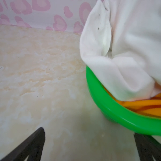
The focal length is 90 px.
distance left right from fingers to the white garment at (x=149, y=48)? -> 6.3 cm right, roughly.
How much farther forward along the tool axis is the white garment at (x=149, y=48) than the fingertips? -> Close to 3.4 cm.
